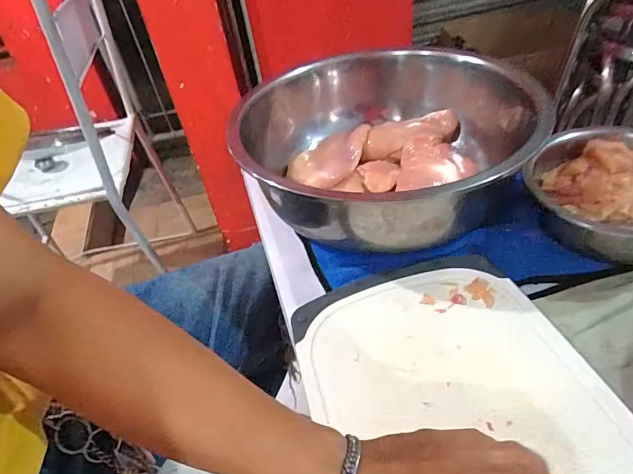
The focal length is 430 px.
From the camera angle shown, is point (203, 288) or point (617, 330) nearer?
point (617, 330)

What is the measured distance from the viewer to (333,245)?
1.625 ft

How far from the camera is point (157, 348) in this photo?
0.872 feet

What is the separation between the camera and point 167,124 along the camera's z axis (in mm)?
2198

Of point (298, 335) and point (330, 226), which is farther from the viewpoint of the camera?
point (330, 226)

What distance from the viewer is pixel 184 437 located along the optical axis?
0.252 m

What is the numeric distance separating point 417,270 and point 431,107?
0.282m

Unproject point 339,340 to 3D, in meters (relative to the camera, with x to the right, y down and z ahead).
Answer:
(0.022, 0.100, 0.411)

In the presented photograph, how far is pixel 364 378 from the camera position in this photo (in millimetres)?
379

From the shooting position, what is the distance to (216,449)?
0.252 m

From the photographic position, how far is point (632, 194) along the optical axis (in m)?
0.460

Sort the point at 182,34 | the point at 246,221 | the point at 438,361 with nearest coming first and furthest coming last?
1. the point at 438,361
2. the point at 182,34
3. the point at 246,221

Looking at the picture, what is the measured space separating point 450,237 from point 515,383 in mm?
169

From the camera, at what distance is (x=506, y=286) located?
0.433 m

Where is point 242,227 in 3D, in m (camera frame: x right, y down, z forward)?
(-0.189, -0.024, 1.082)

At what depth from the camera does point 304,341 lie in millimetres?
415

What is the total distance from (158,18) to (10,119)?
0.674m

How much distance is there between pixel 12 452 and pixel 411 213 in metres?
0.338

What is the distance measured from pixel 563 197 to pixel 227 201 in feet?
2.425

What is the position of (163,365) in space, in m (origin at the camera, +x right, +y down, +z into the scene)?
(-0.094, 0.079, 0.263)

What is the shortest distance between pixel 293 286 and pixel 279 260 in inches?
1.78

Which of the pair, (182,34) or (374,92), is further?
(182,34)

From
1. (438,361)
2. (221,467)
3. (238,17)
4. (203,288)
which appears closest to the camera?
(221,467)
